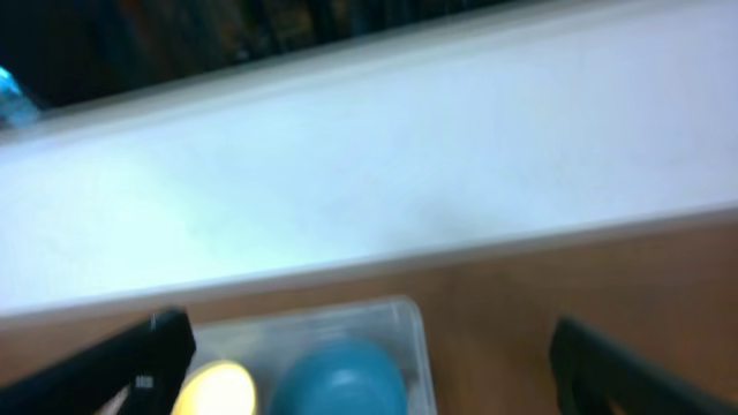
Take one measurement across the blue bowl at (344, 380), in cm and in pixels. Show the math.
True span ≈ 15.4 cm
Edge pixels: (285, 377), (401, 377)
Span in the image = 401 - 285 = 116 px
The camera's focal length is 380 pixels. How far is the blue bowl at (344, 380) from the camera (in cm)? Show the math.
Depth = focal length × true span / span in the image = 380 × 15.4 / 116 = 50.4 cm
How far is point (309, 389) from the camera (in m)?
0.48
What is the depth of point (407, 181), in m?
0.59
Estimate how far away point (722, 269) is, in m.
0.56
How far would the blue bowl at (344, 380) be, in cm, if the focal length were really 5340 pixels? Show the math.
Depth = focal length × true span / span in the image = 5340 × 15.4 / 116 = 708.9 cm
